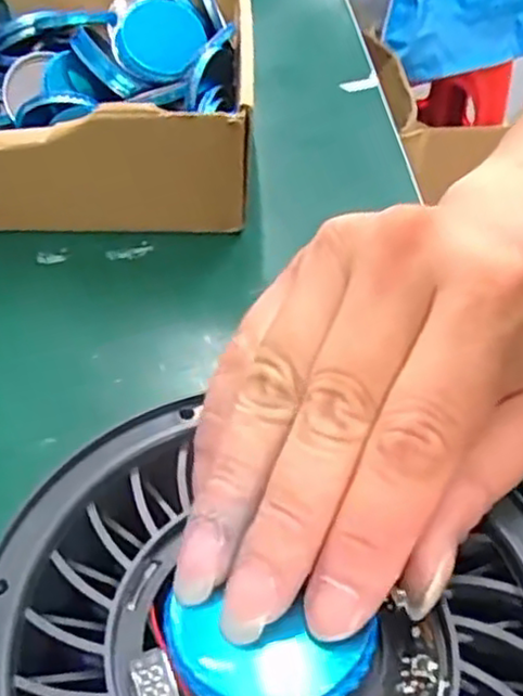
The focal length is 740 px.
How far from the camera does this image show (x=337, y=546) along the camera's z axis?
15.8 centimetres

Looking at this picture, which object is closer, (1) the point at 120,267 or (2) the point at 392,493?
(2) the point at 392,493

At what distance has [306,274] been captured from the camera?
0.187 meters

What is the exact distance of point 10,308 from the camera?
0.335 meters

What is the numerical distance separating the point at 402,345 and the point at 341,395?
0.018m

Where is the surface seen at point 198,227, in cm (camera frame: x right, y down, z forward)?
(-3.2, -6.0, 37.0)

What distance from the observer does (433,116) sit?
1789 mm

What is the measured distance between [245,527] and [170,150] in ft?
0.711

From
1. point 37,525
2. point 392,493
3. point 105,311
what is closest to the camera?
point 392,493

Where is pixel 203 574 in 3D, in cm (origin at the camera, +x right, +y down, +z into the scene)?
(-1.3, 5.1, 16.6)

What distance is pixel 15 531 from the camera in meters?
0.178

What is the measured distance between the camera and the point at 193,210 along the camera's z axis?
36.2 centimetres

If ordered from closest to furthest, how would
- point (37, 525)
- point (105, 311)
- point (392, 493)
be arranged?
point (392, 493) → point (37, 525) → point (105, 311)

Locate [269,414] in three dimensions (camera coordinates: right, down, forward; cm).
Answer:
(0.2, 1.6, 17.3)

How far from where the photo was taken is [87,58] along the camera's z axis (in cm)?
39.6

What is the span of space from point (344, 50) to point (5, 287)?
648 mm

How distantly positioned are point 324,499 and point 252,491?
1.8 cm

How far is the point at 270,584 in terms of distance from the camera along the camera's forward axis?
0.157 metres

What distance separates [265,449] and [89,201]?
8.81 inches

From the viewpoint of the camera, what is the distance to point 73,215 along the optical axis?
1.191ft

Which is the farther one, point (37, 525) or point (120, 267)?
point (120, 267)

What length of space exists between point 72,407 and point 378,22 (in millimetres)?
1030
